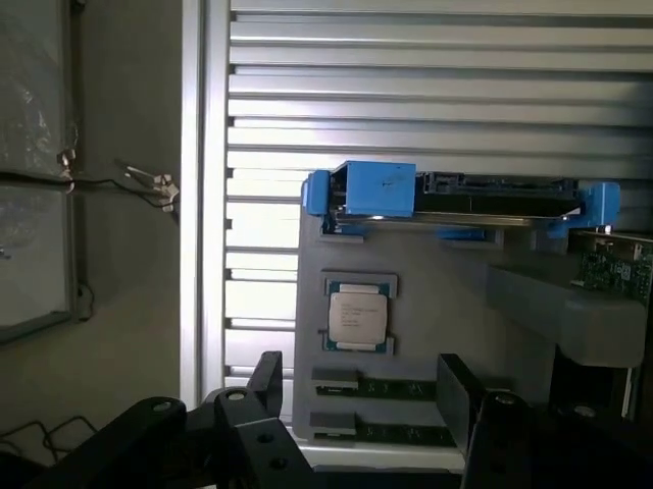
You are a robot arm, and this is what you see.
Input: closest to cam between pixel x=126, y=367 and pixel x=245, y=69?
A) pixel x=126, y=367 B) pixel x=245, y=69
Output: B
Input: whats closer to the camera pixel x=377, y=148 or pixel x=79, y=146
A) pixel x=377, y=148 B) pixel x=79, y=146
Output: A
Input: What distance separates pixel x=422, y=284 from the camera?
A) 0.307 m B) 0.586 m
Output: A
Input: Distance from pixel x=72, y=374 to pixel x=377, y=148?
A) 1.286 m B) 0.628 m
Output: A
